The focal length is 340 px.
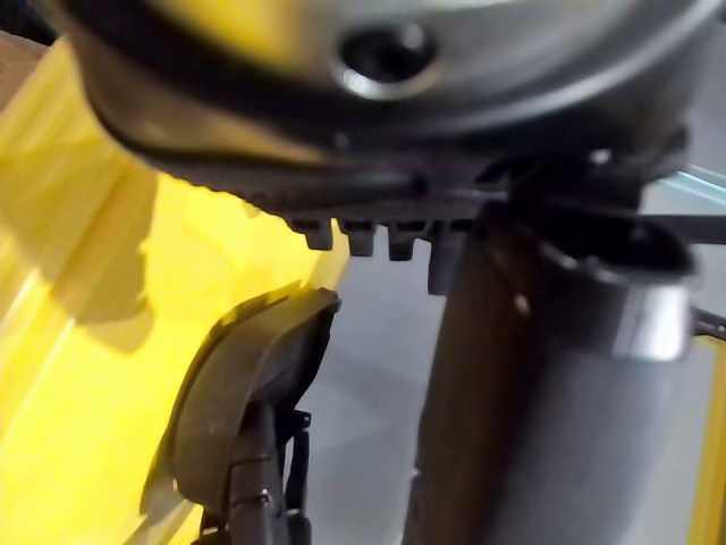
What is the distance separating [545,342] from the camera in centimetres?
4.8

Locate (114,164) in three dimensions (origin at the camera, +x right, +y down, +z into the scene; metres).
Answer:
(-0.086, -0.042, 0.109)

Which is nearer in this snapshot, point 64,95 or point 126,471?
point 64,95

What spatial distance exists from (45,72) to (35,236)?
0.049 m

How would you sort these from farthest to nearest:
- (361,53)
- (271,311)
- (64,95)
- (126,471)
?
(271,311)
(126,471)
(64,95)
(361,53)

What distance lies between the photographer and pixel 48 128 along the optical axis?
3.82 inches

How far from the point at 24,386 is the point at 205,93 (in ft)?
0.383

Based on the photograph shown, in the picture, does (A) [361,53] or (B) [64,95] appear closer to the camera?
(A) [361,53]

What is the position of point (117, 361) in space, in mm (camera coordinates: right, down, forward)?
(-109, 29, 141)

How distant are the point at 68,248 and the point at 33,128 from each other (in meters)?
0.035

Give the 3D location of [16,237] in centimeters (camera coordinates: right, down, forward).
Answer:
(-10.1, -1.5, 9.3)

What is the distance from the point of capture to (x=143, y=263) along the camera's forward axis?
136mm

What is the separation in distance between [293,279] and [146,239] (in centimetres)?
19.5

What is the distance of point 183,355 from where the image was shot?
0.189 metres

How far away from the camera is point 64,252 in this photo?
10.3 centimetres

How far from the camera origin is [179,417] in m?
0.203

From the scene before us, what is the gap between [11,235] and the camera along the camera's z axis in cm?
9.2

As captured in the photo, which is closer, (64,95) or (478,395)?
(478,395)

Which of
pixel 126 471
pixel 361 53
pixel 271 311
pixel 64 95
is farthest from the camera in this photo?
pixel 271 311

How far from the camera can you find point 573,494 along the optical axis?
5.2 cm

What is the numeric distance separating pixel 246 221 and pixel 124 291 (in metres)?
0.086

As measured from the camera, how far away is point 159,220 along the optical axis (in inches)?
5.36

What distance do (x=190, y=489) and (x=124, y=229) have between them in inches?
5.99
